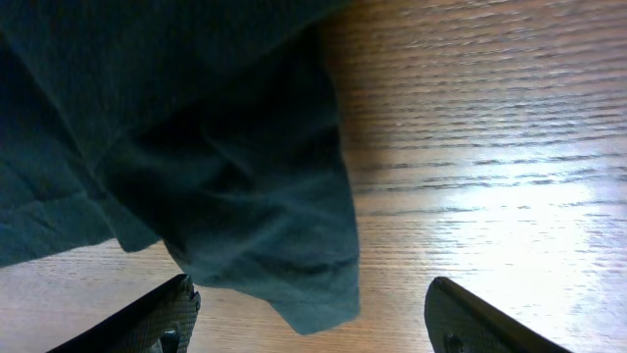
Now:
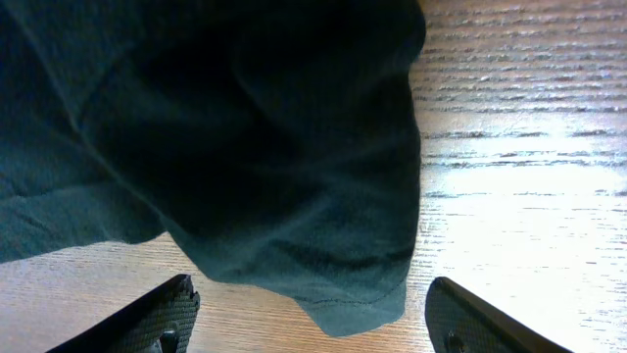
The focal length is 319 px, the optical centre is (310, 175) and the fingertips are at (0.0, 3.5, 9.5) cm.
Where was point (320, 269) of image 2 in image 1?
[282, 274]
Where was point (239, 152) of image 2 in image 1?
[213, 186]
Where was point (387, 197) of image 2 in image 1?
[329, 217]
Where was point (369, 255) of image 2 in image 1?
[321, 263]
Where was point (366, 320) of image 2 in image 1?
[327, 319]
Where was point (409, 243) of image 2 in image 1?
[352, 254]
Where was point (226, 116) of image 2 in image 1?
[200, 162]
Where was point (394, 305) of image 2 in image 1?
[347, 305]
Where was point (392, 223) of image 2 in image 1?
[336, 237]
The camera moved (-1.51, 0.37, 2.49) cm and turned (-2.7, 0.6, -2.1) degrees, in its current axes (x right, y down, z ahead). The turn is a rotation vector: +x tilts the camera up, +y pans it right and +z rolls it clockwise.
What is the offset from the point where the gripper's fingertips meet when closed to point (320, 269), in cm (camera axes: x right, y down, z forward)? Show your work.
In image 1: (282, 274)
Lens distortion: small
With the camera's turn undone = (282, 274) rotated by (2.7, -0.6, 2.1) degrees = (276, 257)
Disparity in x = 276 - 320 = -44 px
Pixels from centre = 276 - 310 = -34 px
Depth = (focal length * move right - pixels from centre * move ahead) / disparity = (319 * (-1.51) - (-34) * 2.49) / (-44) = (-481.69 - (-84.66)) / (-44) = -397.03 / (-44) = 9.0 cm
Right of the camera = (x - centre x) * depth / focal length = (320 - 310) * 9.0 / 319 = 0.3 cm
Down from the camera = (y - centre y) * depth / focal length = (269 - 175) * 9.0 / 319 = 2.7 cm
Offset = (right, down, depth) - fingertips = (0.3, 2.7, 9.0) - (0.0, 3.5, 9.5) = (0.3, -0.8, -0.5) cm
Between the fingers? yes
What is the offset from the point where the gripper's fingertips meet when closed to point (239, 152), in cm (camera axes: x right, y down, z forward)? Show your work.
In image 1: (213, 186)
Lens distortion: small
With the camera's turn undone = (213, 186) rotated by (2.7, -0.6, 2.1) degrees = (209, 167)
Disparity in x = 209 - 239 = -30 px
Pixels from centre = 209 - 310 = -101 px
Depth = (focal length * move right - pixels from centre * move ahead) / disparity = (319 * (-1.51) - (-101) * 2.49) / (-30) = (-481.69 - (-251.49)) / (-30) = -230.2 / (-30) = 7.7 cm
Right of the camera = (x - centre x) * depth / focal length = (239 - 310) * 7.7 / 319 = -1.7 cm
Down from the camera = (y - centre y) * depth / focal length = (152 - 175) * 7.7 / 319 = -0.6 cm
Offset = (right, down, depth) - fingertips = (-1.7, -0.6, 7.7) - (0.0, 3.5, 9.5) = (-1.7, -4.1, -1.8) cm
Between the fingers? no
